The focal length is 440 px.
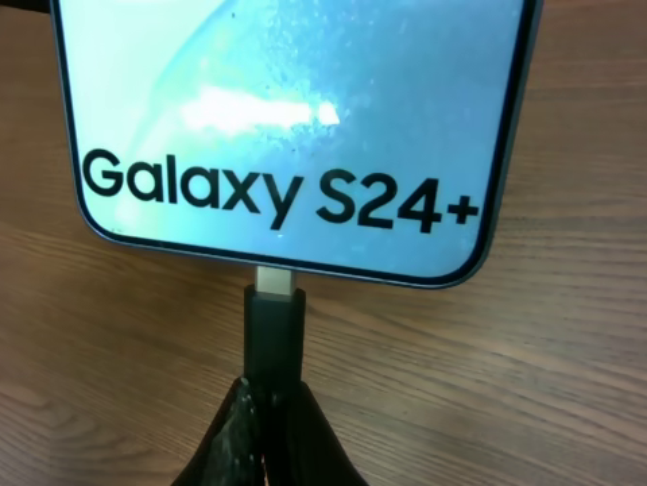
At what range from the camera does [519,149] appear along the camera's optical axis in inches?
14.47

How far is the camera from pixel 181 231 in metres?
0.08

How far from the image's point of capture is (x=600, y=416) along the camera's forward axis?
29.4cm

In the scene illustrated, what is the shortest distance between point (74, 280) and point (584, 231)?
47.9cm

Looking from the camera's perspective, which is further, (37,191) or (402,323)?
(37,191)

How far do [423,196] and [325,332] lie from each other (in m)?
0.30

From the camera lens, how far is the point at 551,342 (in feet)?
1.03

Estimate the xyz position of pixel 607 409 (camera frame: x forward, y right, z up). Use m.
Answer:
(0.295, 0.180, -0.106)

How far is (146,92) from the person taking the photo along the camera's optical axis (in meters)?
0.07

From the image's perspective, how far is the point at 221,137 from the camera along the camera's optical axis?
0.239ft

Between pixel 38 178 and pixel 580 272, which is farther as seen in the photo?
pixel 38 178

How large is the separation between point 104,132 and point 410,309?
0.30m

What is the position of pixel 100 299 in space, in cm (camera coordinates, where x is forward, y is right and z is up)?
(43.8, -23.4, -5.9)

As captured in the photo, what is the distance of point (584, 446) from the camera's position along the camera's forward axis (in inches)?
11.47

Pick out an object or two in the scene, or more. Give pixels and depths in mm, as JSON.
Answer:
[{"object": "long thin black charger", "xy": [275, 336], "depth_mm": 84}]

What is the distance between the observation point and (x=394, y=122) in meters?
0.07

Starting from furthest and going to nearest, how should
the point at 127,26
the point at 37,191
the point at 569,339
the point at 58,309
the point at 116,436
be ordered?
1. the point at 37,191
2. the point at 58,309
3. the point at 116,436
4. the point at 569,339
5. the point at 127,26

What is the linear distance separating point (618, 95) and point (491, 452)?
0.939ft
